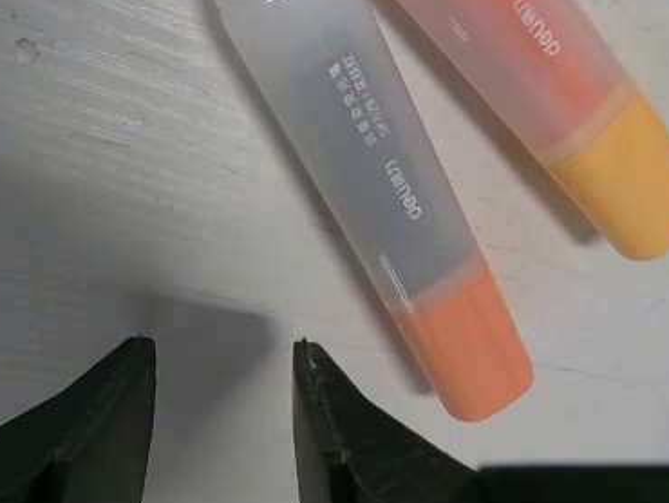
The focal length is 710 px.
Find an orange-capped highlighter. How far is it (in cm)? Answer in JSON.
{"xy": [293, 8], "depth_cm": 11.8}
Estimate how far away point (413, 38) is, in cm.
13.8
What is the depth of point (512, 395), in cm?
16.8
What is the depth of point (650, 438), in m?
0.224
